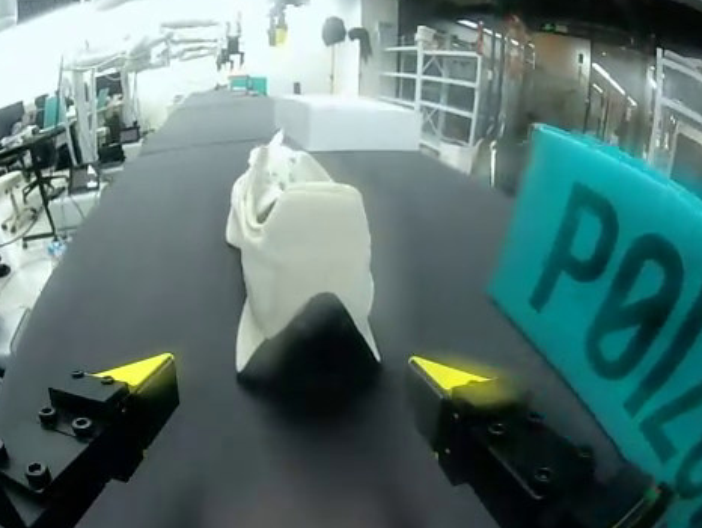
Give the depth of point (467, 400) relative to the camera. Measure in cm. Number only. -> 7.3
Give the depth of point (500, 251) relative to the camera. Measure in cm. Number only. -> 35.8
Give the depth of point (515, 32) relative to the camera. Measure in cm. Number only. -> 249.2
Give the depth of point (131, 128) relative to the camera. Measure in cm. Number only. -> 261.7
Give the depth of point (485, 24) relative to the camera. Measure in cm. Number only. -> 266.4
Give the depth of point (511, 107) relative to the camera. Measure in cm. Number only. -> 301.1
